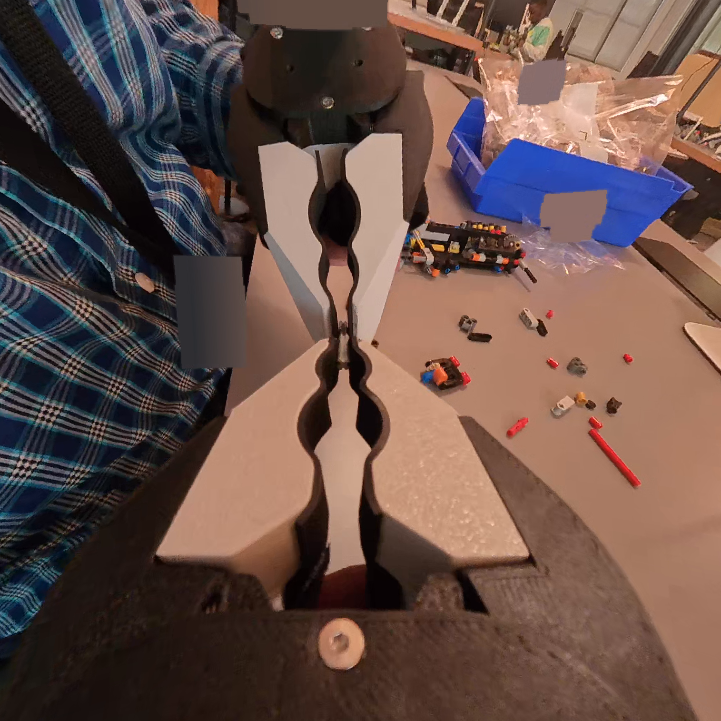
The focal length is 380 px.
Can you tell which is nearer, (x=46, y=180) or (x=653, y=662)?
(x=653, y=662)

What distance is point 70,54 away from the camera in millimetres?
163

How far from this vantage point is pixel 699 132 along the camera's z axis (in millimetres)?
2167

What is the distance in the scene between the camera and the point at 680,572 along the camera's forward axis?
0.24 metres

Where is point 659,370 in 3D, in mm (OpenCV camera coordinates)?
(300, 12, 402)

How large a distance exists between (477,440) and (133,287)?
0.18 m

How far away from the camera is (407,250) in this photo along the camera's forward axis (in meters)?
0.44

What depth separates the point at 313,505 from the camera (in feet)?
0.23

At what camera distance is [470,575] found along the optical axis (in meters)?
0.06

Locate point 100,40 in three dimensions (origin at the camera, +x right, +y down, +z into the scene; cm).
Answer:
(-11.8, -14.3, 17.5)

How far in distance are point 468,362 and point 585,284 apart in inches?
10.76

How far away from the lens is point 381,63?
0.17m

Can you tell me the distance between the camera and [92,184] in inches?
6.98

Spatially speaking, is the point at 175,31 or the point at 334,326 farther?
the point at 175,31

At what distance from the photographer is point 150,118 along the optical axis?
227mm

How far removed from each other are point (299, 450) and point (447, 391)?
23.1 cm

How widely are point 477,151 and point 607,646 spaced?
2.563ft

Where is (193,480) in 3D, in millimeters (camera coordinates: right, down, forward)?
(-34, 24, 74)

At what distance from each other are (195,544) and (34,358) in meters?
0.12

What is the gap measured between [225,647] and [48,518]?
171mm

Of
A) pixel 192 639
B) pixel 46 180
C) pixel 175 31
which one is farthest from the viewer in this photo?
pixel 175 31

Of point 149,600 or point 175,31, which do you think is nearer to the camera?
point 149,600

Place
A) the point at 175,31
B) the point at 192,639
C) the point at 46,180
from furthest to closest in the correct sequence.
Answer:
1. the point at 175,31
2. the point at 46,180
3. the point at 192,639
